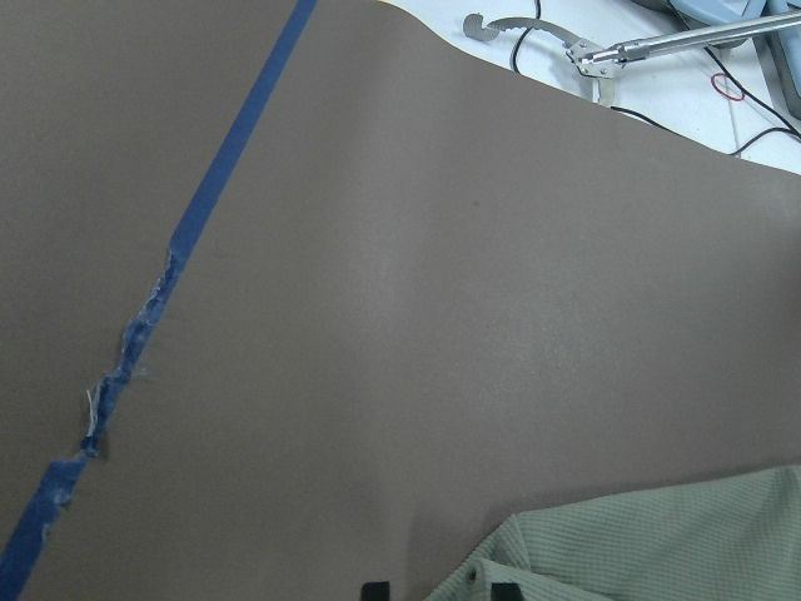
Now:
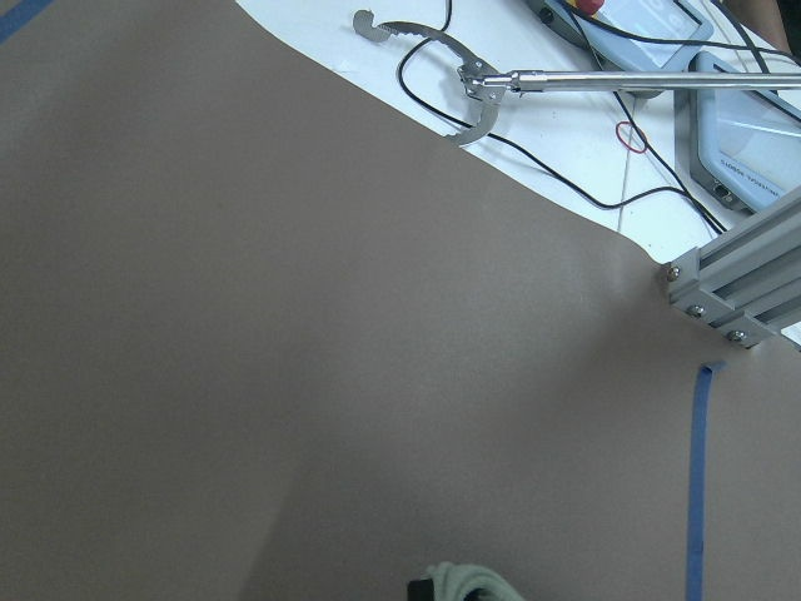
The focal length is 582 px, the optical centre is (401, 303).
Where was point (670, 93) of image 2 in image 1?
[750, 39]
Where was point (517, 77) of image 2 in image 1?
[622, 48]
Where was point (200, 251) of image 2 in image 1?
[475, 241]
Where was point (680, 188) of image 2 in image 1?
[786, 127]
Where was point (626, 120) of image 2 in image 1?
[719, 72]
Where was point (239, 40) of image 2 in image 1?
[435, 58]
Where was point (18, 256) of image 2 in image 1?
[350, 267]
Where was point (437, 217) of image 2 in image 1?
[639, 182]
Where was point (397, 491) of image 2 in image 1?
[694, 419]
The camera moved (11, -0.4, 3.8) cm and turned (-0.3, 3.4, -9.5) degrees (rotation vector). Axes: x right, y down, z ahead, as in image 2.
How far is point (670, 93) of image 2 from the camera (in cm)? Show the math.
Same point in image 1: (750, 39)
Lens distortion: small
With the camera's turn undone = (750, 39) rotated by (0.3, -3.4, 9.5) degrees = (743, 101)
Parallax in x = 743 - 670 = 73 px
Pixels from centre = 743 - 401 = 342 px
Depth = (focal length * move right - pixels from centre * move ahead) / parallax = (582 * 11 - 342 * 3.8) / 73 = (6402 - 1299.6) / 73 = 5102.4 / 73 = 69.9 cm
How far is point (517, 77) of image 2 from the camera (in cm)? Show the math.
Same point in image 1: (622, 48)
Lens distortion: small
With the camera's turn undone = (622, 48) rotated by (0.3, -3.4, 9.5) degrees = (622, 87)
Parallax in x = 622 - 517 = 105 px
Pixels from centre = 622 - 401 = 221 px
Depth = (focal length * move right - pixels from centre * move ahead) / parallax = (582 * 11 - 221 * 3.8) / 105 = (6402 - 839.8) / 105 = 5562.2 / 105 = 53.0 cm
